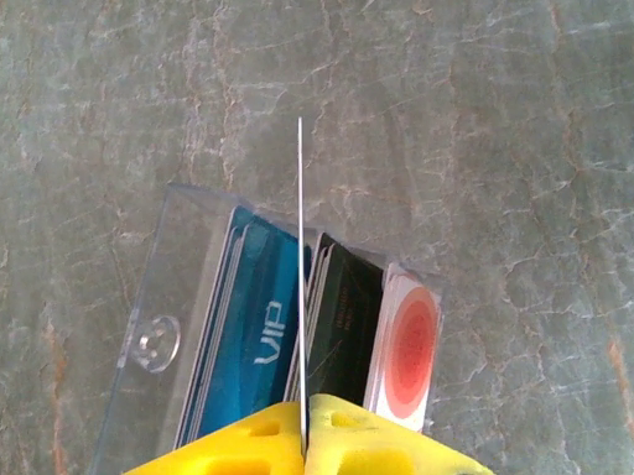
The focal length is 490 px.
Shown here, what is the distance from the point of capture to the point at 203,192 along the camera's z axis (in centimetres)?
25.6

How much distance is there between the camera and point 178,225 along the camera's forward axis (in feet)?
0.83

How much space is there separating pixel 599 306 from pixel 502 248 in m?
0.05

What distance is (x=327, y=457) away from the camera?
0.223 ft

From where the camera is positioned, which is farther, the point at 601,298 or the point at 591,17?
the point at 591,17

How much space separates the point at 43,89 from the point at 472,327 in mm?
272

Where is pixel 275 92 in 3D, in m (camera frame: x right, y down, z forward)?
(-0.023, -0.079, 0.265)

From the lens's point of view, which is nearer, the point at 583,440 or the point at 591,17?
the point at 583,440

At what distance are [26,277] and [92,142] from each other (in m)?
0.08

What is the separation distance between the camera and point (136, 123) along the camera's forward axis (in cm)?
27.0

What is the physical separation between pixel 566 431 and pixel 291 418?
0.18m

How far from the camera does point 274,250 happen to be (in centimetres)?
16.0

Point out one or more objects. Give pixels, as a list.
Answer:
- clear acrylic card rack [167,303]

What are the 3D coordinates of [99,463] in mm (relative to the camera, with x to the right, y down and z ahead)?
(-105, 109, 230)

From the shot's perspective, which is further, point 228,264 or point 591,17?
point 591,17

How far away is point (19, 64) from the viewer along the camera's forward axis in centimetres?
28.9

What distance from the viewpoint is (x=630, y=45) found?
0.25 meters

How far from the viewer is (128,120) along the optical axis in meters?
0.27
